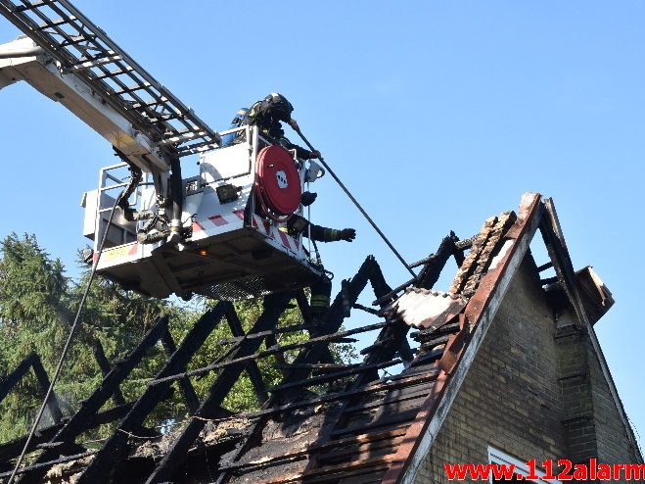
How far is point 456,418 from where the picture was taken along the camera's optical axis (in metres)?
11.8

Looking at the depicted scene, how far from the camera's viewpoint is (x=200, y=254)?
15.0m

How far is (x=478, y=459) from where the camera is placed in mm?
11983

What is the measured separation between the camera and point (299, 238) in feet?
52.2

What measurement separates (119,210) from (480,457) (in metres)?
5.90

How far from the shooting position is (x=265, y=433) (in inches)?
512

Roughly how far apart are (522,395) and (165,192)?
480 centimetres

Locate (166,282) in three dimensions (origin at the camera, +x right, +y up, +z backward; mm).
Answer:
(-1989, -519, -15732)

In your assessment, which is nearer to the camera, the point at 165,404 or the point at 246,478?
the point at 246,478

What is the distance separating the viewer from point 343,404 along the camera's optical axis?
12.6 meters

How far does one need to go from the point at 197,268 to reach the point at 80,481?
11.4ft

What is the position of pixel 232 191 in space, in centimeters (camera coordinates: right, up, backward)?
(-108, 60, -1469)

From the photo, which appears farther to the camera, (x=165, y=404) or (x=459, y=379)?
(x=165, y=404)

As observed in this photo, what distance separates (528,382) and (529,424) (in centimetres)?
53

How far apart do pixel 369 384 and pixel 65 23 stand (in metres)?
4.65

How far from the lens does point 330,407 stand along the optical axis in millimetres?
12859

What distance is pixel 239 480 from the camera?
40.1 feet

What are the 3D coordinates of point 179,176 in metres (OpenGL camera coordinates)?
(-1.69, 0.77, -14.59)

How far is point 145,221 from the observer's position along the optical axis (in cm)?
1523

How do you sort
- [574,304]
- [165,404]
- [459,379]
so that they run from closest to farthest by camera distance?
[459,379] < [574,304] < [165,404]

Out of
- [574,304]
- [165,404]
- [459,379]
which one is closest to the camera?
[459,379]

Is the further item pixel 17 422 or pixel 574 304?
pixel 17 422

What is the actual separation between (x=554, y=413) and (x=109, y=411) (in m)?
5.80
